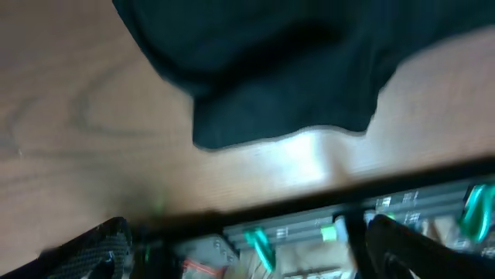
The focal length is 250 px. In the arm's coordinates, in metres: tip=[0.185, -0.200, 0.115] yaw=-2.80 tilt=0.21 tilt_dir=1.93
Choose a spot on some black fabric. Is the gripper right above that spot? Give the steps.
Black fabric: at (282, 65)
Where the gripper would land: (248, 89)
Offset right in the picture ≈ 0.026 m
Offset up in the picture ≈ 0.015 m
Picture right, in the arm's axes = (cos(yaw), sin(yaw)) = (cos(-2.80), sin(-2.80)) = (-0.942, -0.335)
Picture up, in the arm's axes = (-sin(yaw), cos(yaw)) = (0.335, -0.942)
Move = offset right × picture right + offset up × picture up = 0.026 × (-0.942, -0.335) + 0.015 × (0.335, -0.942) = (-0.019, -0.023) m
Target = tip + move = (0.185, -0.200) + (-0.019, -0.023) = (0.166, -0.223) m
Length of the move = √((-0.019)² + (-0.023)²) = 0.030 m
Lined up (within 0.02 m)? 0.030 ≥ 0.02, so no
